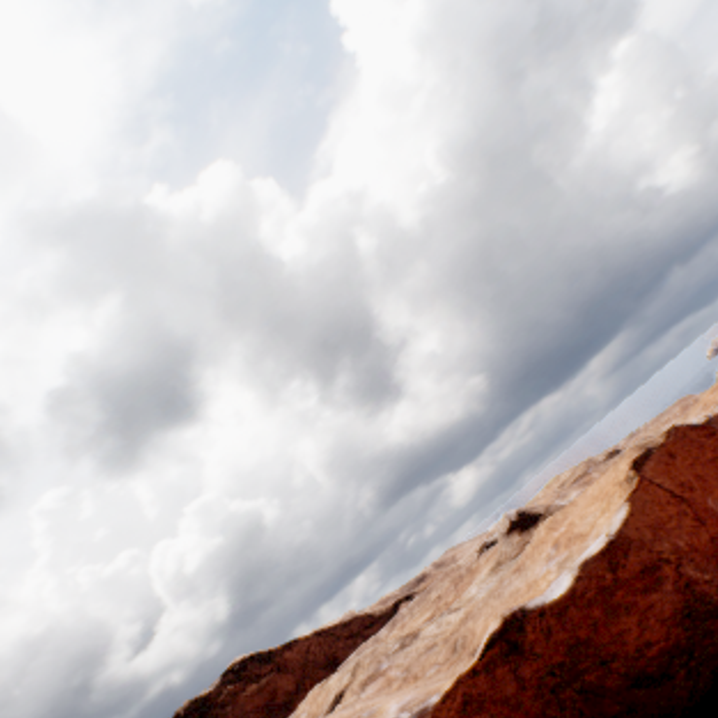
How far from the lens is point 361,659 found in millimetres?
33142

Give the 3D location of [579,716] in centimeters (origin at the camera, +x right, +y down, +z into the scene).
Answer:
(762, 1247, 2352)

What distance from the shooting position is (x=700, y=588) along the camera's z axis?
986 inches

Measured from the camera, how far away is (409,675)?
29.1 meters

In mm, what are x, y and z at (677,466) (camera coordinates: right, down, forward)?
(12558, 4519, 28580)

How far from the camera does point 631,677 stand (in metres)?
23.9

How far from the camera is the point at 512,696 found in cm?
2238

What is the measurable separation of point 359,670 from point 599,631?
43.1ft

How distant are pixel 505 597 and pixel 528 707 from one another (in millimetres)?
6926

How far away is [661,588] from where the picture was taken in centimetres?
2420

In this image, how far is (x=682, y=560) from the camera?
82.8 ft

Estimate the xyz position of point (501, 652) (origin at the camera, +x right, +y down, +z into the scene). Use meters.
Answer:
(4.64, 9.69, 22.54)

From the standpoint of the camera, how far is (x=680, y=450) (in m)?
29.6

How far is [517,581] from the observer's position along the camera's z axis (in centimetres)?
2980
